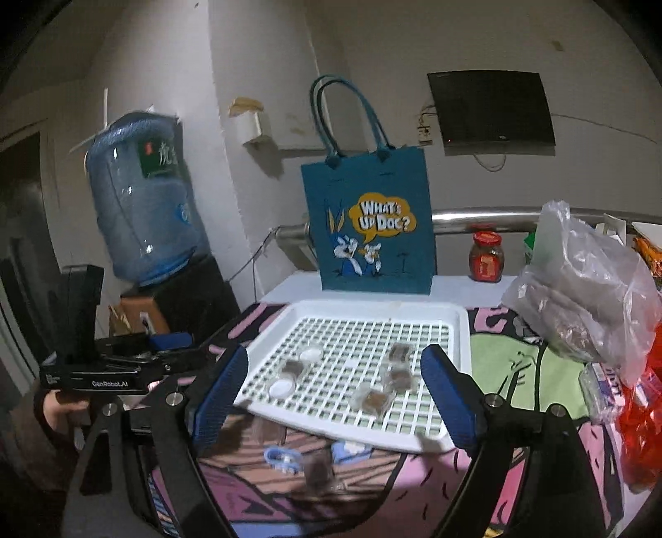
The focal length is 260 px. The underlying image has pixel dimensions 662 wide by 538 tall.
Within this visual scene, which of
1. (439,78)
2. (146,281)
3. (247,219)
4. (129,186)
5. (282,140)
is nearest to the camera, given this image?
(129,186)

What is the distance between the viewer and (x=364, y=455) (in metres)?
0.217

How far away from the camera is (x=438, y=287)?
0.526 meters

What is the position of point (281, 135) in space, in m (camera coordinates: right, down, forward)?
(-0.170, -0.471, 0.740)

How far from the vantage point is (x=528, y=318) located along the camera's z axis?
0.321 metres

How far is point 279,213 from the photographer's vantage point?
74.8 centimetres

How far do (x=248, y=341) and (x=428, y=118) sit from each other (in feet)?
5.340

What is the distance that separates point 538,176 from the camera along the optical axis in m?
1.151

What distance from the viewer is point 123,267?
0.446m

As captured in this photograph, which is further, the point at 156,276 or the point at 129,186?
the point at 156,276

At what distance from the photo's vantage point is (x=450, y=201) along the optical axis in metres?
1.492

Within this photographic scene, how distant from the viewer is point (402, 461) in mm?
202

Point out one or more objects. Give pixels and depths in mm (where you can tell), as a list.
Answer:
- pale blue clip (281,457): 218 mm
- blurred brown box (318,468): 199 mm
- white tray (372,308): 440 mm
- blue water bottle (141,206)
- clear plastic bag (588,289)
- red-lidded jar (488,257): 469 mm

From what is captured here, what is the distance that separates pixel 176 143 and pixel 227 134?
0.184 metres

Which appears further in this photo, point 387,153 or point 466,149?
point 466,149

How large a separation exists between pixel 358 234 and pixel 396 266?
10.7 cm

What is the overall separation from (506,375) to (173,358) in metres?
0.380

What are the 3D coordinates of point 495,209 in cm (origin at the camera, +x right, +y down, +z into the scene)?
(38.5, -16.1, 49.6)
